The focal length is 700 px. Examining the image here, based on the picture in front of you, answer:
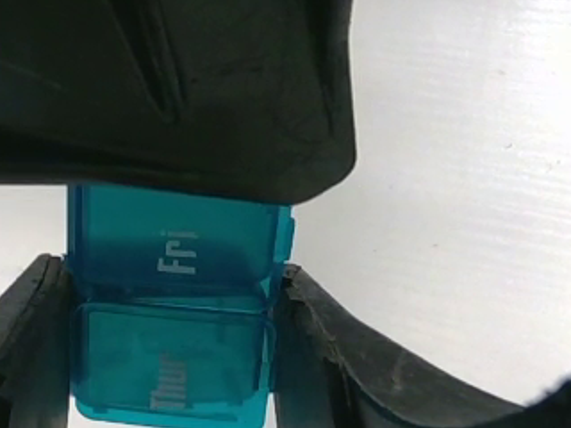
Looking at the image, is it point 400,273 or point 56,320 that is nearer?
point 56,320

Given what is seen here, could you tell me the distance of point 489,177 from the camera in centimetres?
23.4

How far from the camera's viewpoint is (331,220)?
25.0 centimetres

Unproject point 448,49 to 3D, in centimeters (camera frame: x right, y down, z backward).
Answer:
(5.0, -5.2, -22.5)

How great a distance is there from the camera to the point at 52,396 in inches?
4.34

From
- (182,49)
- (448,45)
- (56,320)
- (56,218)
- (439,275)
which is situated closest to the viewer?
(182,49)

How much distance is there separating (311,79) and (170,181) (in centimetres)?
2.2

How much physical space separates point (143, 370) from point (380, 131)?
0.134 metres

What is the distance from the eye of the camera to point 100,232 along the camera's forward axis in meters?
0.122

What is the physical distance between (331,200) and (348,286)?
0.105 ft

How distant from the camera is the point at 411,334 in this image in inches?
10.06

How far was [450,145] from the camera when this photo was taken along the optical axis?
0.234 metres

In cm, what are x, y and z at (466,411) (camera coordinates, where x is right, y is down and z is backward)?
(1.8, 1.9, -7.3)

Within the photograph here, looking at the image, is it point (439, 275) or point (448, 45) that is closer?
point (448, 45)

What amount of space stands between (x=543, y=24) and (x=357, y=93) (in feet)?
0.190

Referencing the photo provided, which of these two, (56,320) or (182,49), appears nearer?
(182,49)

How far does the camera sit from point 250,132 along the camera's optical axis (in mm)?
90

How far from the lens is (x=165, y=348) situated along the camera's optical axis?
12.9 centimetres

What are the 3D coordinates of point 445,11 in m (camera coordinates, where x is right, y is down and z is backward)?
(0.049, -0.063, -0.222)

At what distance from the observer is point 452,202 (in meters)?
0.239

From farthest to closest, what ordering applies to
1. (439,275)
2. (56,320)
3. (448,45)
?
1. (439,275)
2. (448,45)
3. (56,320)

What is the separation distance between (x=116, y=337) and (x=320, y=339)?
0.149 ft

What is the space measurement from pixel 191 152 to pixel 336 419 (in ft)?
0.118
